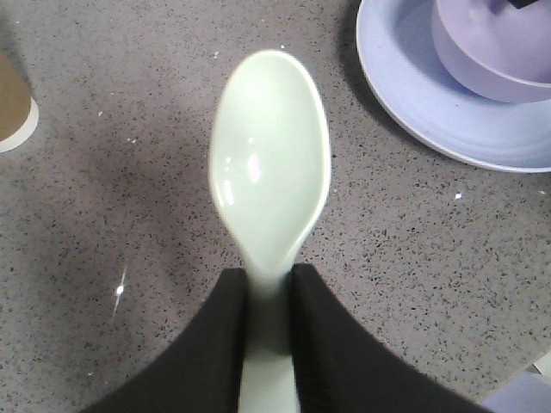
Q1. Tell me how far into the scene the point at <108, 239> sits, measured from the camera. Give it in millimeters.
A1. 302

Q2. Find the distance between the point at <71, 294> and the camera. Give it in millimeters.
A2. 288

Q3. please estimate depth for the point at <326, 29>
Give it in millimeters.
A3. 371

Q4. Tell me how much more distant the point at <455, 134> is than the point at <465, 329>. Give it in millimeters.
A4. 46

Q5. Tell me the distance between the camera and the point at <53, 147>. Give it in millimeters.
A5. 331

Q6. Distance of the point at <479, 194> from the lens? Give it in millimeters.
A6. 312

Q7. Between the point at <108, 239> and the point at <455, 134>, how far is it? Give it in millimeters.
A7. 267

